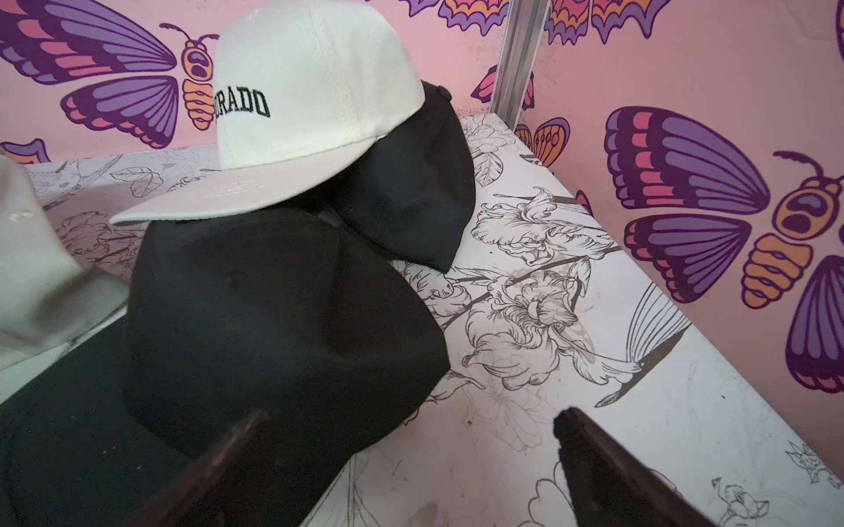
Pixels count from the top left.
1. What is the forward (approach-axis) distance from the jaw tips to the cap located at x=318, y=84 in m?
around 0.154 m
2. tell me up or down in the wrist image to point at the cap located at x=318, y=84
up
3. The gripper must shift which way to line up with the cap located at x=318, y=84, left or right?
left
